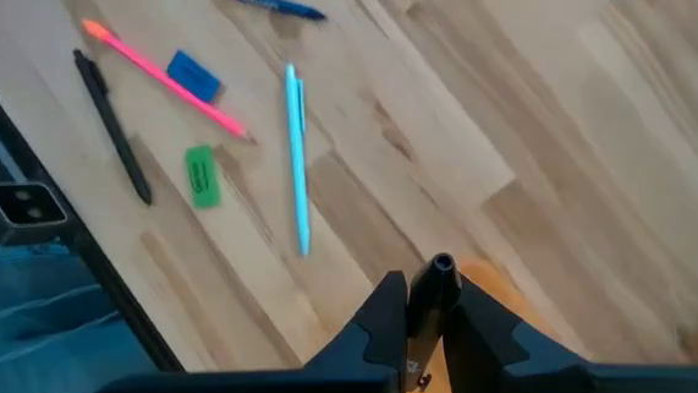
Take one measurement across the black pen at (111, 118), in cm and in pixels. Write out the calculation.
True size ≈ 14.3 cm
Edges: (79, 50), (151, 201)
Apparent size = √((151 - 79)² + (201 - 50)²) = 167 px
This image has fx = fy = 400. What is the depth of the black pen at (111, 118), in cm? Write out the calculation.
Distance = focal length · true size / apparent size = 400 · 14.3 / 167 = 34.3 cm
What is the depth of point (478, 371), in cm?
7.4
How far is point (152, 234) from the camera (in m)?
0.337
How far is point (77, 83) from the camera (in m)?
0.341
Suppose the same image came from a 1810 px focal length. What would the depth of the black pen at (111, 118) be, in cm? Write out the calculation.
Distance = focal length · true size / apparent size = 1810 · 14.3 / 167 = 155.0 cm
